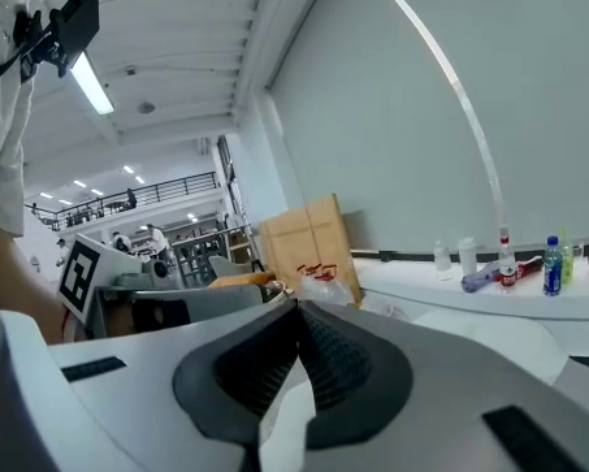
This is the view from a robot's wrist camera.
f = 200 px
**Estimate how far from the lens the spot at (455,165) is. (in metres)**
0.796 m

**Checking: how far is the spot at (442,144) from my camera right now in metres?**
0.811 m

**what depth is the spot at (419,77) at
(in metres)**
0.737 m

**how far apart the spot at (442,144) and the spot at (403,288)
(in metres)**
0.858 m

**How far is the spot at (302,120) from the spot at (170,133) in metres?**
2.500 m

**What's the depth of the spot at (170,133) in this frame in metres?**
2.756 m

